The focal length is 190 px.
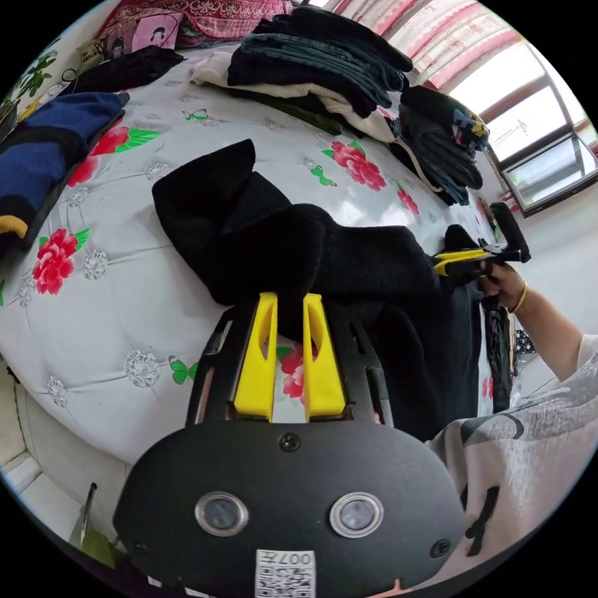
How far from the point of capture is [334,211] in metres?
0.237

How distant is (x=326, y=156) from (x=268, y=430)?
0.350 meters

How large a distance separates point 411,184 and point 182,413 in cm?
59.4

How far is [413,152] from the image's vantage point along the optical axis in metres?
0.375

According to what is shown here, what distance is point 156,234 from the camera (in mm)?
140

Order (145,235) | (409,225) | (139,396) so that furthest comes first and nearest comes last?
(409,225) > (145,235) > (139,396)

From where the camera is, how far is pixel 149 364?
118 mm

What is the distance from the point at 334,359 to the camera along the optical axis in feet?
0.261

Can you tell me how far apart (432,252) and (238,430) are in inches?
17.43

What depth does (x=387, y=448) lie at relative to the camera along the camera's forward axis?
0.144 feet

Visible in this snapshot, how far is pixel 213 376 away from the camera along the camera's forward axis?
0.227 feet

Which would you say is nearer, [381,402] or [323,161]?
[381,402]

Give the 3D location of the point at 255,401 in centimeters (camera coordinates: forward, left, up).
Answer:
(6.3, 1.6, -3.7)

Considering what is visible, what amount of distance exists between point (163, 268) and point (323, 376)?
0.152 m

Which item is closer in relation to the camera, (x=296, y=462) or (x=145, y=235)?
(x=296, y=462)

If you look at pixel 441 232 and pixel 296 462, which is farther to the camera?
pixel 441 232

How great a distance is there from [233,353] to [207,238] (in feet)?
0.368

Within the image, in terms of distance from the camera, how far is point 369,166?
12.34 inches

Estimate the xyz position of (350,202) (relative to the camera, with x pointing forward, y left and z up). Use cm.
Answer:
(25.5, -7.6, 14.1)

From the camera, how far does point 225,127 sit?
19.3 centimetres

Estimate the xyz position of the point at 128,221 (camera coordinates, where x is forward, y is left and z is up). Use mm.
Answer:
(128, 161, 72)

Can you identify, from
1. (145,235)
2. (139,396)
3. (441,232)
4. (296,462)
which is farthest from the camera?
(441,232)

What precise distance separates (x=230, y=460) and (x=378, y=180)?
423 mm
